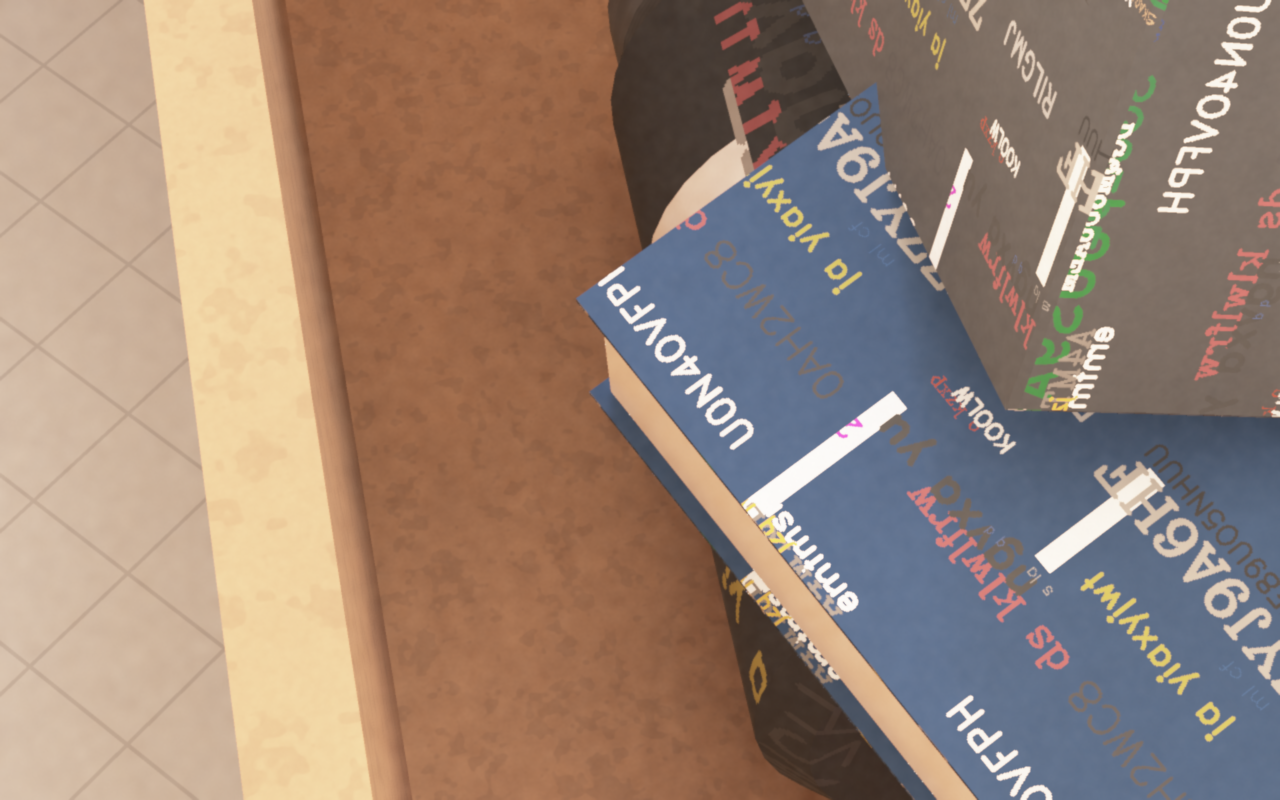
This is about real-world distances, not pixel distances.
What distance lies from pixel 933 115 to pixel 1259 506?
0.05 metres

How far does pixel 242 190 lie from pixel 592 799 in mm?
170

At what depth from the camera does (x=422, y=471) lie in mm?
455

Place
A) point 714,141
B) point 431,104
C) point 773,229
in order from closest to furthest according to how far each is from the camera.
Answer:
point 773,229 → point 714,141 → point 431,104

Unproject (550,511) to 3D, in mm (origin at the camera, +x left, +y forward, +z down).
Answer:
(13, 450, 17)

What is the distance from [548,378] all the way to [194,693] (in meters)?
0.07

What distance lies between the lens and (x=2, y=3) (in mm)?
512

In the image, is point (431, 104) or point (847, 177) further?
point (431, 104)

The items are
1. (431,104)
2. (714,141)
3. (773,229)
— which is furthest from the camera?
(431,104)

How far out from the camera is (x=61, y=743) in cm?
43.4

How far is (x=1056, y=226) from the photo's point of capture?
28.2cm

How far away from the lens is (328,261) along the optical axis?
0.48 m

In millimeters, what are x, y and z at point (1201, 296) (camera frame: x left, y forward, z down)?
(-54, 287, -10)

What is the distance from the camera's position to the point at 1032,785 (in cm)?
30.2

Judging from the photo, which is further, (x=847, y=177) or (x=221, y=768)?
(x=221, y=768)

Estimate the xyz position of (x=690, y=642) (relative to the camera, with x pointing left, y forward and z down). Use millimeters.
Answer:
(-7, 437, 35)

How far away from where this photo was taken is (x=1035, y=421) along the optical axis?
31.4 centimetres

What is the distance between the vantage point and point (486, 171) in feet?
1.59

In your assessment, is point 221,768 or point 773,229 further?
point 221,768

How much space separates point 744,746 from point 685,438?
0.11 m

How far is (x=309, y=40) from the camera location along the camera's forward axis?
1.646ft
